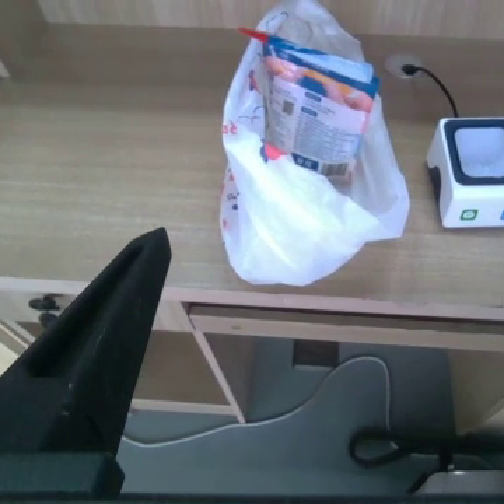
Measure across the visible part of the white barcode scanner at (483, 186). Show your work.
Real span ≈ 11.5 cm
Endpoints: (483, 118), (483, 226)
Apparent span = 226 - 118 = 108 px
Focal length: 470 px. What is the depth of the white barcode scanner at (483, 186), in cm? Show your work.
Distance = focal length · real span / apparent span = 470 · 11.5 / 108 = 50.0 cm
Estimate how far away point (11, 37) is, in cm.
63.1
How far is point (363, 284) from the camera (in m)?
0.454
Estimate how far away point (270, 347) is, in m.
1.144
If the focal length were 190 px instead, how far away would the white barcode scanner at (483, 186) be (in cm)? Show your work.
Distance = focal length · real span / apparent span = 190 · 11.5 / 108 = 20.2 cm
